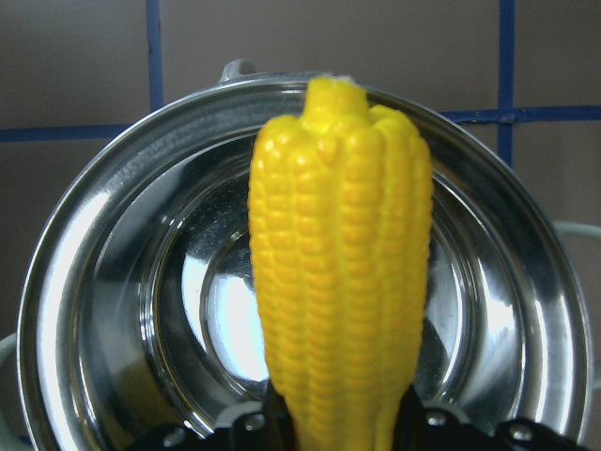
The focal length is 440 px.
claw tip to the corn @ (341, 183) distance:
86 mm
